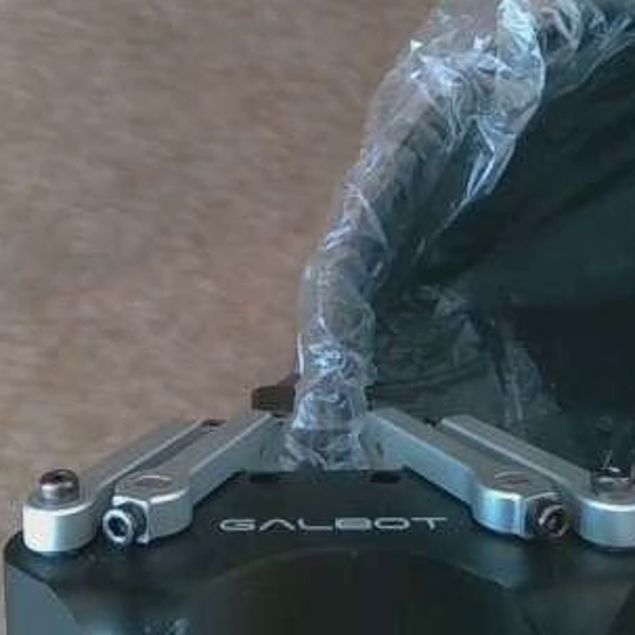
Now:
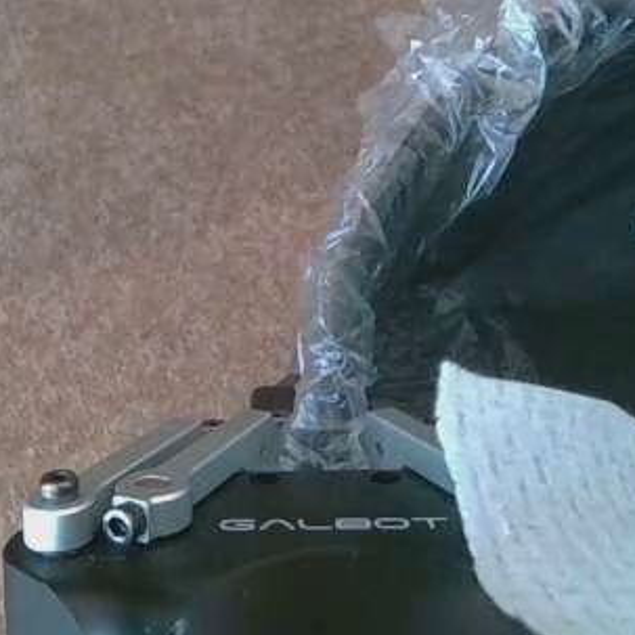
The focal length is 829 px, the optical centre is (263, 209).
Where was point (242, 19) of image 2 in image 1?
[319, 42]
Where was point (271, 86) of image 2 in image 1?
[346, 106]
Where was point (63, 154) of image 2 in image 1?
[149, 159]
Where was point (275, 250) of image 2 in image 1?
hidden
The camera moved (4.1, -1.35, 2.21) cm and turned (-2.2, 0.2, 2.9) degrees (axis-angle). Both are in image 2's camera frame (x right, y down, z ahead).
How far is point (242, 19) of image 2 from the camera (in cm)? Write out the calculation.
Same point in image 1: (319, 42)
Lens distortion: small
With the camera's turn undone = (319, 42) rotated by (2.2, -0.2, -2.9) degrees = (307, 6)
Shift in x = 307 − 242 = 65 px
Pixels from centre = 307 − 263 = 44 px
Depth = (focal length × move right − pixels from centre × move ahead) / shift = (829 × 4.1 − 44 × 2.21) / 65 = (3398.9 − 97.24) / 65 = 3301.66 / 65 = 50.8 cm
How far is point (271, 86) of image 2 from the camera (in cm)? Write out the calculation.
Same point in image 1: (346, 106)
Lens distortion: small
With the camera's turn undone = (346, 106) rotated by (2.2, -0.2, -2.9) degrees = (337, 70)
Shift in x = 337 − 271 = 66 px
Pixels from centre = 337 − 263 = 74 px
Depth = (focal length × move right − pixels from centre × move ahead) / shift = (829 × 4.1 − 74 × 2.21) / 66 = (3398.9 − 163.54) / 66 = 3235.36 / 66 = 49.0 cm
